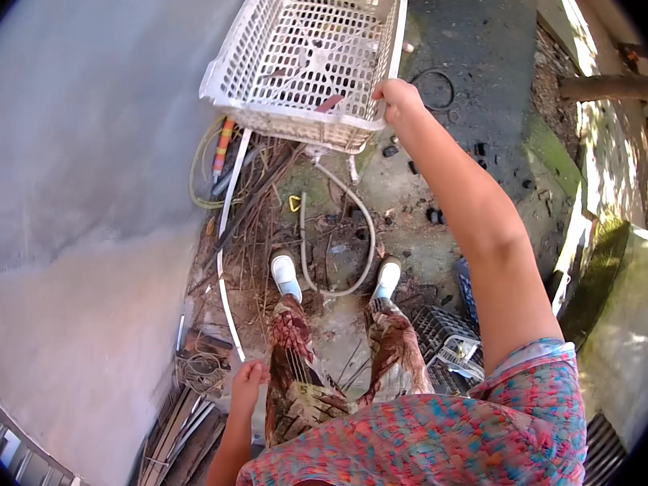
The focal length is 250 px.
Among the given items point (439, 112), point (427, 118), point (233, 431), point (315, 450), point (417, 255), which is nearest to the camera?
point (315, 450)

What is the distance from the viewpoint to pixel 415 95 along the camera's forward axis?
28.9cm

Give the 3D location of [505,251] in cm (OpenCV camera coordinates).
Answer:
(18.8, 0.9, 20.8)

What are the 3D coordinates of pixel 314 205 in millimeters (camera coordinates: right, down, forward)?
(-35, -138, 923)

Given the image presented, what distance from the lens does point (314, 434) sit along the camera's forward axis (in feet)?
0.820

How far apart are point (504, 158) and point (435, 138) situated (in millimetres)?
981

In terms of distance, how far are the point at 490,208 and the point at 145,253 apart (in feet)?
2.266

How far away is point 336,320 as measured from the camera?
42.88 inches

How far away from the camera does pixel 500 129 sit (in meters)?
0.843

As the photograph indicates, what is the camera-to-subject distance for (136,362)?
1.895 ft

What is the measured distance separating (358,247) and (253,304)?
500 mm

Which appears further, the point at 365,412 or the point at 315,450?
the point at 365,412

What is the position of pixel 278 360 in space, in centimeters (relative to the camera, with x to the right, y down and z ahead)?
(-11.0, 28.9, 55.7)

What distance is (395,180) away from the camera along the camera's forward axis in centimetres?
91.7

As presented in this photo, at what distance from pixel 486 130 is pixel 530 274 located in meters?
1.007

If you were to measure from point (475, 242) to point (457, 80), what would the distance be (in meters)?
0.956

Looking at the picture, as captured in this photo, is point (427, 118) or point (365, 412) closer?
point (365, 412)

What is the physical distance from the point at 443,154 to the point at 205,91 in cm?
37.6

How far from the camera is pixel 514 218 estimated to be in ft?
0.691

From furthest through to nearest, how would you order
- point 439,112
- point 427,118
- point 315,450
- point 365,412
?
point 439,112 > point 427,118 > point 365,412 > point 315,450

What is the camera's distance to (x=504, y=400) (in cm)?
11.6

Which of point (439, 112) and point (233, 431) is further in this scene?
point (439, 112)

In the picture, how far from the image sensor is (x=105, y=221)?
1.044ft
